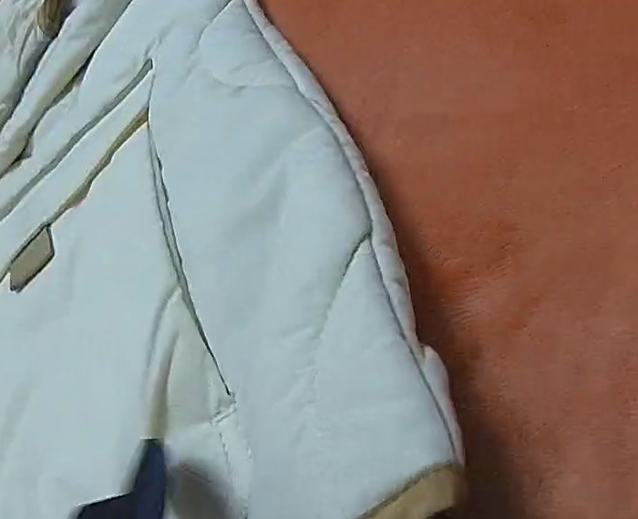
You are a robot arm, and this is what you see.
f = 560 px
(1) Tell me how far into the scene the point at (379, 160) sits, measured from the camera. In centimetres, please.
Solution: 14.9 cm, roughly.
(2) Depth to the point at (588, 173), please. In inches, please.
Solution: That's 4.6 in.
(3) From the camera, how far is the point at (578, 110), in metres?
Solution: It's about 0.123 m away.
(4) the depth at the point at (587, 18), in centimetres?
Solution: Around 13.1 cm.
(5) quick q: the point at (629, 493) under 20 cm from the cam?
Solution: Yes.
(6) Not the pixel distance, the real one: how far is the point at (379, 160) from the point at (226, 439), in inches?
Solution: Roughly 3.2 in.
